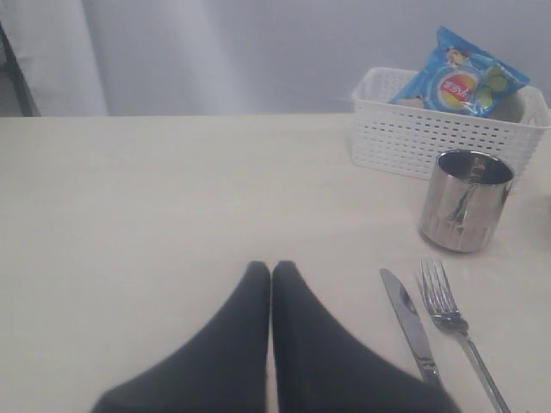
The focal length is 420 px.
Compute the depth of the basket at (448, 129) in camera coordinates. Report lengths in metres.

About 0.469 m

Depth estimate for the knife at (411, 327), please. Report lengths in metres.

About 0.332 m

Which is closer to where the photo was taken from, the fork at (456, 330) or point (228, 88)?

The fork at (456, 330)

Which of point (338, 166) and point (439, 344) is the camera farther from?

Point (338, 166)

Give me the depth of point (121, 298). Report lengths in metres.

About 0.359 m

How far away does point (225, 330) sit from the point where this was shot? Report lengths in metres.

About 0.078 m

